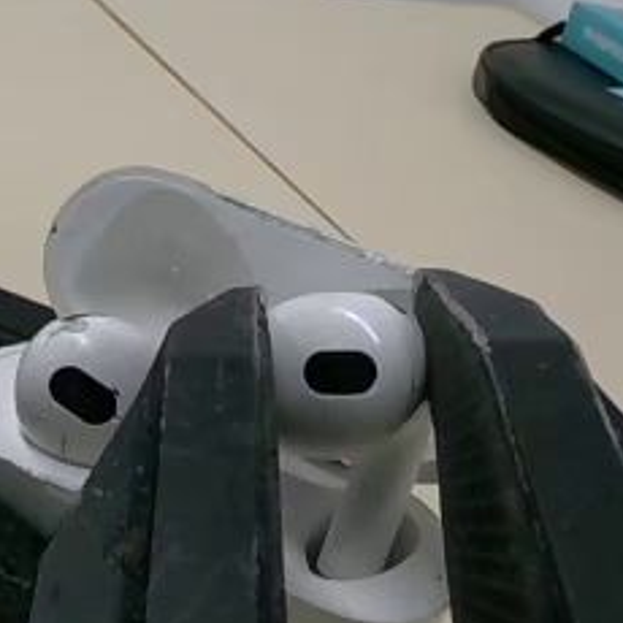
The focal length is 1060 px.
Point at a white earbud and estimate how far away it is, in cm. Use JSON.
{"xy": [348, 356], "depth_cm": 9.2}
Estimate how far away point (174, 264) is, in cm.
10.6
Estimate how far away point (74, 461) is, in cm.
10.4
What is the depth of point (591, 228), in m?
0.52
